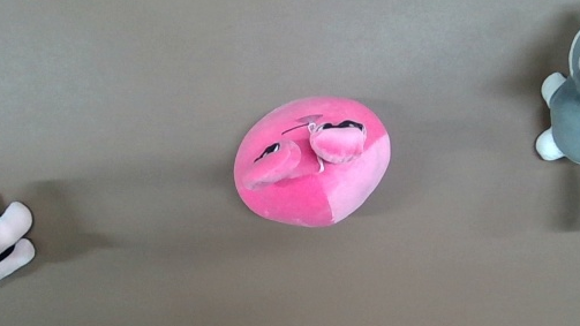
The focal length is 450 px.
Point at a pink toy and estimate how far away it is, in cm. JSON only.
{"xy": [313, 164], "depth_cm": 44.3}
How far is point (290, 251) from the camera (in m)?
0.633
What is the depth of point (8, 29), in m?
0.580
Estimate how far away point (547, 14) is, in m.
0.554
